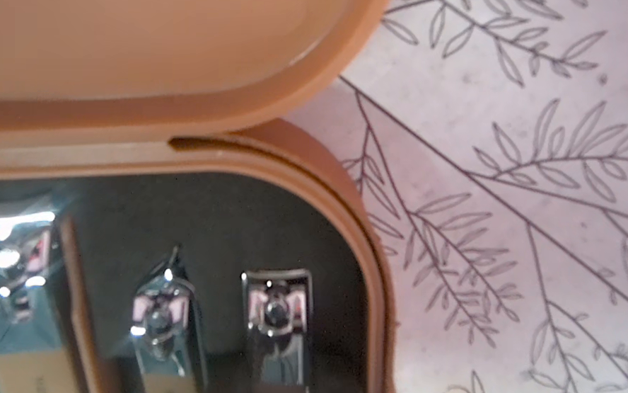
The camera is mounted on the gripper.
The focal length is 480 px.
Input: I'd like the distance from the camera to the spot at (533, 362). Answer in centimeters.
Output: ~11.5 cm
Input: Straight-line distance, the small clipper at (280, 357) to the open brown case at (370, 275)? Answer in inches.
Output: ~0.9 in
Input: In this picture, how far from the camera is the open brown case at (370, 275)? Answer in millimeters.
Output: ~90 mm
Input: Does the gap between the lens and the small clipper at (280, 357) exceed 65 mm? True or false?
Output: true
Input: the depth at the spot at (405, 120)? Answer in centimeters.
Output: ~9.1 cm
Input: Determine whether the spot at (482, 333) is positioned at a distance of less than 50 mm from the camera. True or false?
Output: false
